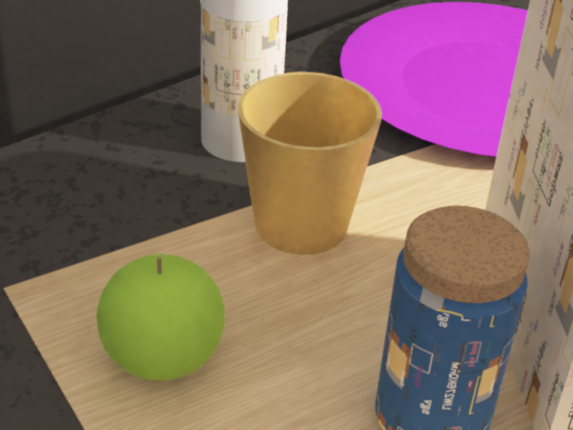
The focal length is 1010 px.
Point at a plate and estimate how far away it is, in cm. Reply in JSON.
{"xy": [440, 69], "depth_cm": 86.1}
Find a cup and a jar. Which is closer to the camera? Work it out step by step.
Cup: at (302, 178), depth ≈ 61.7 cm
Jar: at (451, 320), depth ≈ 47.4 cm
Comparison: 47.4 < 61.7
Closer to the camera: jar
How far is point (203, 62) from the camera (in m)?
0.718
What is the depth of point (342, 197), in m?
0.639
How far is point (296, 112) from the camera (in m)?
0.681
